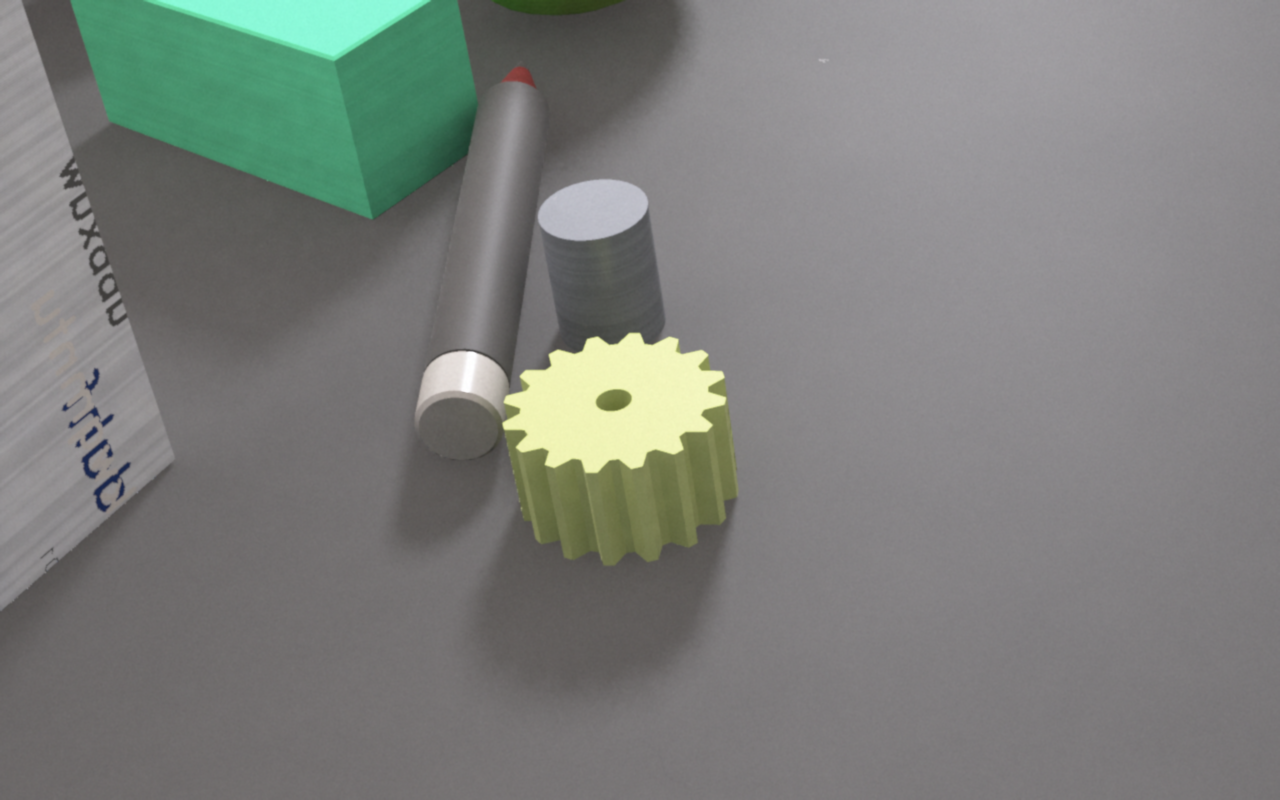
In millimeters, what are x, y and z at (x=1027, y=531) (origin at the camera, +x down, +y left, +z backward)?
(24, -71, -400)

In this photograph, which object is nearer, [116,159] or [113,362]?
[113,362]

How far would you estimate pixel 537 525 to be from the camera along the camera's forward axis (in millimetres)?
412

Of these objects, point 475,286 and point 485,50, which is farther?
point 485,50

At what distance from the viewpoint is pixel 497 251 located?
0.468 metres

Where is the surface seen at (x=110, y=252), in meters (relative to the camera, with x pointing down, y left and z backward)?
(-0.035, 0.126, -0.521)

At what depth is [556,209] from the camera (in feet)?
1.489

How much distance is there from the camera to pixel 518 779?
368 mm

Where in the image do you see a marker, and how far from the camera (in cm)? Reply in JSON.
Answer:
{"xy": [485, 274], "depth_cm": 46.0}

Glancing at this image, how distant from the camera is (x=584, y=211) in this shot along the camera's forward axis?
1.482 ft

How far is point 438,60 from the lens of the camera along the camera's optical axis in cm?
51.6

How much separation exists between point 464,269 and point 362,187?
0.060 m

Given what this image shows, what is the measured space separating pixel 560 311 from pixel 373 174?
76mm

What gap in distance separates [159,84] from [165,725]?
0.689 ft

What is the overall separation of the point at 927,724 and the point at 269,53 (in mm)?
235

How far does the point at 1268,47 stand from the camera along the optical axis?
525mm

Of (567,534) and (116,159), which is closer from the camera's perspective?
(567,534)

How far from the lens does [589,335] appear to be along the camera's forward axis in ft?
1.503

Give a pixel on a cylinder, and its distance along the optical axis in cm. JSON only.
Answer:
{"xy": [602, 263], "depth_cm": 44.6}
